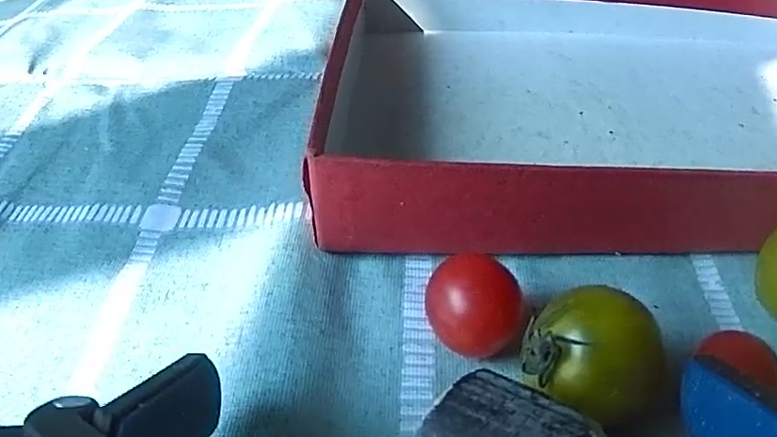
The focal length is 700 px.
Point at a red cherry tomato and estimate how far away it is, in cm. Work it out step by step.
Location: (474, 304)
Opposite edges: (450, 257), (499, 354)
Size in the image = √((499 - 450)² + (354 - 257)²) = 109 px
Actual size ≈ 2.8 cm
Distance from the camera = focal length × actual size / size in the image = 700 × 2.8 / 109 = 18.0 cm
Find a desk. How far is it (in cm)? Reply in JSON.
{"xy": [2, 178], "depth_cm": 23.6}
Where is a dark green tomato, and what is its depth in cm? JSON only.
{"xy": [604, 351], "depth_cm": 14.9}
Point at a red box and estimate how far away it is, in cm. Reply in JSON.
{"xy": [660, 206], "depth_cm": 19.9}
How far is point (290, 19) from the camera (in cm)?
36.8
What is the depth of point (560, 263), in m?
0.212
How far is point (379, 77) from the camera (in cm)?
31.0
